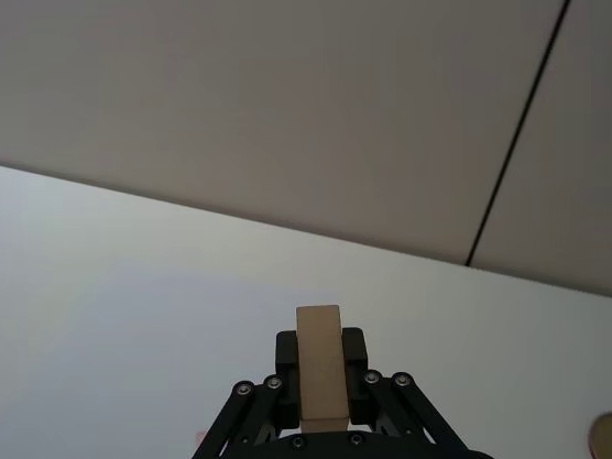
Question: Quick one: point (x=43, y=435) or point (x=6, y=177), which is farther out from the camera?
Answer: point (x=6, y=177)

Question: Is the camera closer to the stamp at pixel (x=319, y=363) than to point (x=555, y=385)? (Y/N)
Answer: Y

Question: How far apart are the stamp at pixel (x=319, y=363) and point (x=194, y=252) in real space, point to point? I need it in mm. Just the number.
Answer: 295

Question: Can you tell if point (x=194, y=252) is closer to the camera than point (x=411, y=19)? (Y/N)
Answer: N

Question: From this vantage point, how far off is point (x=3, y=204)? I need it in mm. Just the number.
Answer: 451

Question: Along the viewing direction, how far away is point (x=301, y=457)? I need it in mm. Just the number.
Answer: 106

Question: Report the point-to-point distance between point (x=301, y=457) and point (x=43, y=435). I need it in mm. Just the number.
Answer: 282

